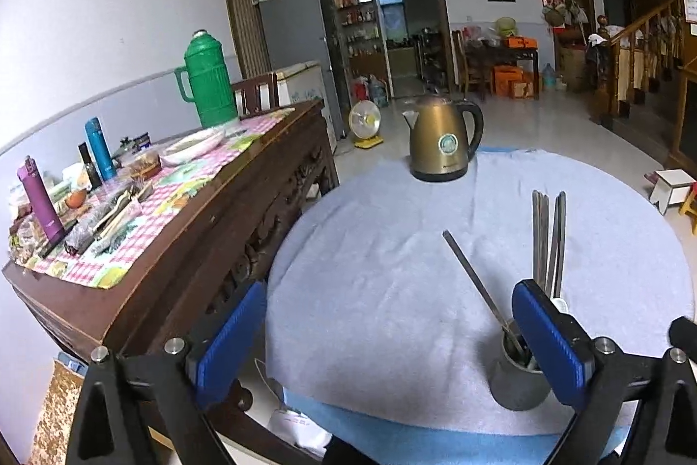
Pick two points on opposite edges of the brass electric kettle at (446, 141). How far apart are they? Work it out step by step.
Physical size ~ 21.0 cm
Edges: (440, 96), (451, 179)
Apparent size = sqrt((451 - 440)**2 + (179 - 96)**2) = 84 px
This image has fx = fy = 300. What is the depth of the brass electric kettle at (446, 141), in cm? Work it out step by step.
Depth = focal length * physical size / apparent size = 300 * 21.0 / 84 = 75.0 cm
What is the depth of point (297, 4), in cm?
240.6
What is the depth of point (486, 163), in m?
0.821
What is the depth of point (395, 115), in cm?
370.1
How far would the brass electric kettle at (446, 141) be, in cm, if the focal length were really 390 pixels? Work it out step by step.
Depth = focal length * physical size / apparent size = 390 * 21.0 / 84 = 97.5 cm
